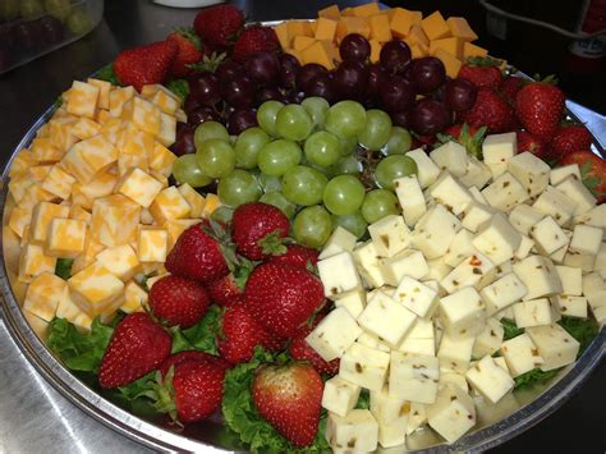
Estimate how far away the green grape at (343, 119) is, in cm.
31.6
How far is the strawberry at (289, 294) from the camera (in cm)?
27.2
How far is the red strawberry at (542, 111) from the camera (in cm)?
37.1
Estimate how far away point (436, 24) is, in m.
0.416
